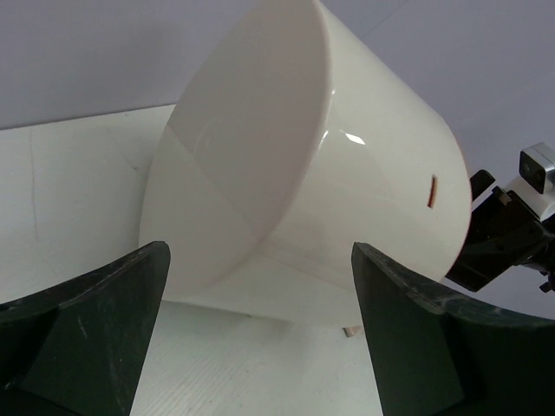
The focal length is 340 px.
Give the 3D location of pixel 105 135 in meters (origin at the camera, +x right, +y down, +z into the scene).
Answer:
(-0.171, -0.078, 0.348)

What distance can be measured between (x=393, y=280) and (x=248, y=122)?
0.143 metres

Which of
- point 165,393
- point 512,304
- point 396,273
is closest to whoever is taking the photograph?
point 396,273

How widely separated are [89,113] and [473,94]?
24.42 inches

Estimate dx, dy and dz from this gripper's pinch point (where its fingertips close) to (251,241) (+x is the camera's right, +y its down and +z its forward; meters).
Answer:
(-0.004, -0.001, 0.025)

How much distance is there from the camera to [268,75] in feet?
0.686

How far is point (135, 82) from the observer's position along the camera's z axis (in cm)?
35.6

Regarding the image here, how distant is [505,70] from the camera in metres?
0.573

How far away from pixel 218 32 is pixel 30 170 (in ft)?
0.765

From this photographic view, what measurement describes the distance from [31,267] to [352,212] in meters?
0.244

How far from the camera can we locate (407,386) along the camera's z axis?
0.089 m

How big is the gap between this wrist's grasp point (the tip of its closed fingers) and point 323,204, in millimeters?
44

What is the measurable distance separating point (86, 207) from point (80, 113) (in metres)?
0.101

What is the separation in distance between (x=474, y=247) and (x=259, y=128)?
299 mm

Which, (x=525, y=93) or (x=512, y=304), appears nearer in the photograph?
(x=525, y=93)

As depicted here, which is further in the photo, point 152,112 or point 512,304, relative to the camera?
point 512,304

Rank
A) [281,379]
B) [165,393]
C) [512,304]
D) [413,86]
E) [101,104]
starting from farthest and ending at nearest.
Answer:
1. [512,304]
2. [413,86]
3. [281,379]
4. [101,104]
5. [165,393]

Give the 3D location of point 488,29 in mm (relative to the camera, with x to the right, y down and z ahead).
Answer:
(365, -306, 565)

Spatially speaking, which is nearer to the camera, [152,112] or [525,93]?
[152,112]

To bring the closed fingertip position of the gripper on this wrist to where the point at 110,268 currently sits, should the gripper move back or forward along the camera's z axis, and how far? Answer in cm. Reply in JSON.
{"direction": "back", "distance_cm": 4.1}

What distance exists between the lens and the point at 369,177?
0.181 m

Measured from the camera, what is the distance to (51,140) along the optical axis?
0.308 meters

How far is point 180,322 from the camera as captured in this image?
1.064ft

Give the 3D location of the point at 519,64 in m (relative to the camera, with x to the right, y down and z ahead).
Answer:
(0.414, -0.245, 0.562)

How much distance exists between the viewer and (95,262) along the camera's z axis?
0.960ft

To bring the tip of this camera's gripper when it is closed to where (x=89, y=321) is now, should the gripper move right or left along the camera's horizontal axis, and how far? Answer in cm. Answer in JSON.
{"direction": "left", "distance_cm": 4.2}

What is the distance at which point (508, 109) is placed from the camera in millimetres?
590
